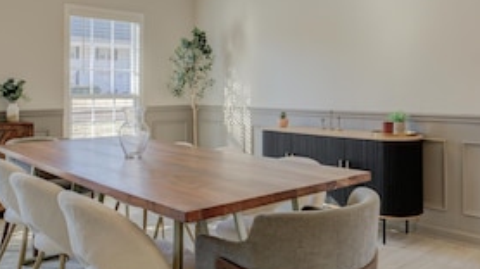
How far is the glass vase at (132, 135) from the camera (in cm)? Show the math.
Endpoints: (126, 108), (140, 157)
True size ~ 28.8 cm
Size in pixels = sqrt((140 - 126)**2 + (157 - 108)**2) = 51 px
Focal length ~ 460 px
Distance from the camera = focal length * true size / size in pixels = 460 * 28.8 / 51 = 259.8 cm
